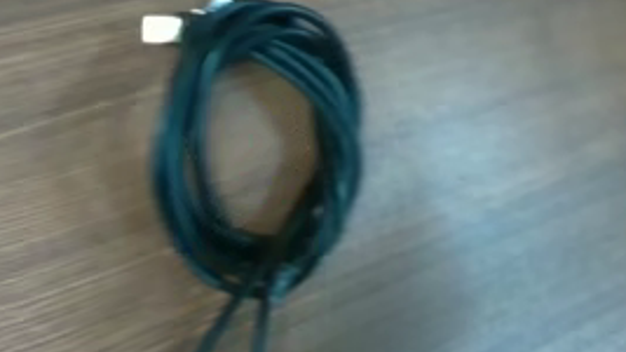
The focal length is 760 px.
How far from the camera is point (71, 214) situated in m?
0.328

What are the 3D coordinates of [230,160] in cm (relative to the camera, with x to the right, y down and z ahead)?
(-3.9, -0.8, 36.2)

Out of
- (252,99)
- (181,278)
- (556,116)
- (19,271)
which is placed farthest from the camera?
(556,116)

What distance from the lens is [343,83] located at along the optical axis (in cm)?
36.6

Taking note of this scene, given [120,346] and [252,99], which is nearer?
[120,346]

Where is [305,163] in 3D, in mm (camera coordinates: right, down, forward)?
(-3, -7, 379)

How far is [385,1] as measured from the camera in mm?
410

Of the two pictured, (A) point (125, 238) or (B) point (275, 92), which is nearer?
(A) point (125, 238)

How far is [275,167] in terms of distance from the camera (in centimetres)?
37.2

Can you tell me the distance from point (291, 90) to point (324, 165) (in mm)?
43

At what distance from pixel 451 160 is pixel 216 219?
144mm

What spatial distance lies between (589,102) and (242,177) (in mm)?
237

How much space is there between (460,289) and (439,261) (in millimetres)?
20

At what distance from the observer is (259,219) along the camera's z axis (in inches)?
14.39

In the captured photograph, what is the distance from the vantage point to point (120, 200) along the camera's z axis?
1.108 feet

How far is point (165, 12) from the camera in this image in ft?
1.159

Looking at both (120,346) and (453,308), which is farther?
(453,308)

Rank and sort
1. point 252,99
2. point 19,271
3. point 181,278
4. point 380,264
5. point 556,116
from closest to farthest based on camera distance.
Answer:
point 19,271, point 181,278, point 252,99, point 380,264, point 556,116

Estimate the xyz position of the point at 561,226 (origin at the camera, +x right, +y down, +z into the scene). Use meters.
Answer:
(0.145, 0.029, 0.449)

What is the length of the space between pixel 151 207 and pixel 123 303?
0.138ft

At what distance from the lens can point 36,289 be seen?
32.0 cm

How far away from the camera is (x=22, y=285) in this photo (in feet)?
1.041

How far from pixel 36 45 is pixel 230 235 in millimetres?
118
